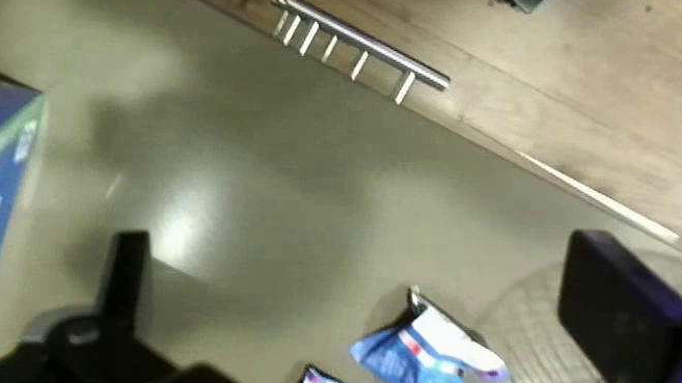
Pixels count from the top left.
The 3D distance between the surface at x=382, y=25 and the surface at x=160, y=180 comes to 102cm.
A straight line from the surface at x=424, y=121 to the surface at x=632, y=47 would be 112cm long.
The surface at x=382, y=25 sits 138cm from the camera.
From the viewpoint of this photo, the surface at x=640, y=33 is 142cm away.
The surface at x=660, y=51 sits 144cm from the camera.
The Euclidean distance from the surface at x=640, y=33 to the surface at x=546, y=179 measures 109cm.
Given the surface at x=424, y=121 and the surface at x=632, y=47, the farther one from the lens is the surface at x=632, y=47.
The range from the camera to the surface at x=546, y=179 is 45cm.
